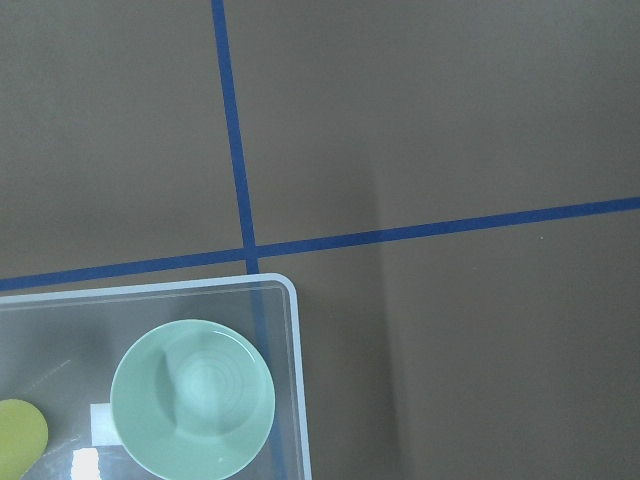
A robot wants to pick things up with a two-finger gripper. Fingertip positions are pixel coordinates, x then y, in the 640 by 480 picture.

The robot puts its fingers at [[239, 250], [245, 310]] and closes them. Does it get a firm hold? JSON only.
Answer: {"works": false, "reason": "off_balance"}

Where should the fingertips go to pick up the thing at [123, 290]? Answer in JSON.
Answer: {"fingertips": [[162, 264], [165, 303]]}

